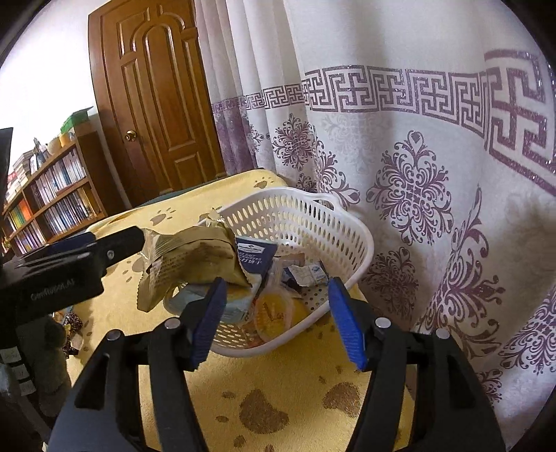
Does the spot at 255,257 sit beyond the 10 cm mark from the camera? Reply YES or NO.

YES.

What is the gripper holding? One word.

Nothing

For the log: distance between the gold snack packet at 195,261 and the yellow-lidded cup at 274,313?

~7.2 cm

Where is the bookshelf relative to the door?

The bookshelf is to the left of the wooden door.

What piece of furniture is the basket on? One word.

Table

